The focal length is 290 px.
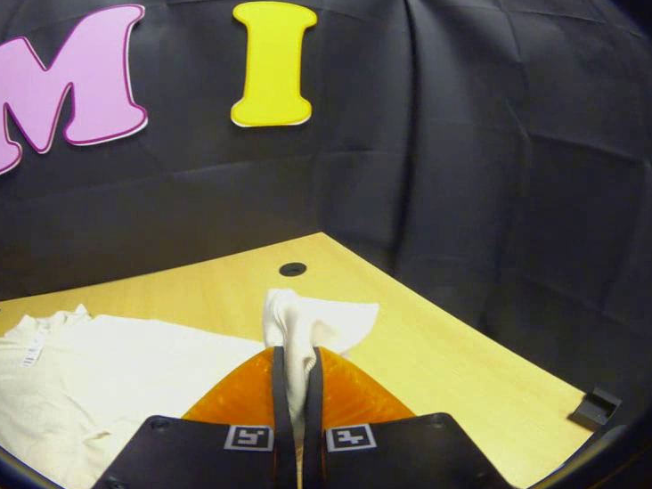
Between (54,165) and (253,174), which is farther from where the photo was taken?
(253,174)

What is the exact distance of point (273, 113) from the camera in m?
0.488

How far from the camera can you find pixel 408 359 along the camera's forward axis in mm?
323

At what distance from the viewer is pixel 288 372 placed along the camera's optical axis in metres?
0.115

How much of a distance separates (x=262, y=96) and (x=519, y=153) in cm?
55.0

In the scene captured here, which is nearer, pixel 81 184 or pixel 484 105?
pixel 81 184

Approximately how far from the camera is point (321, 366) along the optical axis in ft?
0.394

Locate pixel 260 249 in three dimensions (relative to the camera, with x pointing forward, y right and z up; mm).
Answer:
(634, -147, -15)

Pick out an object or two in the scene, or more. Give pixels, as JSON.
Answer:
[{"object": "small black bracket", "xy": [595, 410]}]

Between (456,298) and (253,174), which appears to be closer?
(253,174)

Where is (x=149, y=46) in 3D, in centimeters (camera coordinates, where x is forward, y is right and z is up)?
(29.6, -28.5, 37.7)

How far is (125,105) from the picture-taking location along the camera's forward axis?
328mm

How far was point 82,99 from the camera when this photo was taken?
275mm

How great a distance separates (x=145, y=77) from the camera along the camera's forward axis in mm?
325

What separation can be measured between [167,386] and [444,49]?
887 mm

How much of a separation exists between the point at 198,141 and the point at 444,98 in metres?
0.555

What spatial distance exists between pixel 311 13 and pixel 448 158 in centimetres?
47.7

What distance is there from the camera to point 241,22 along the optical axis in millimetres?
354
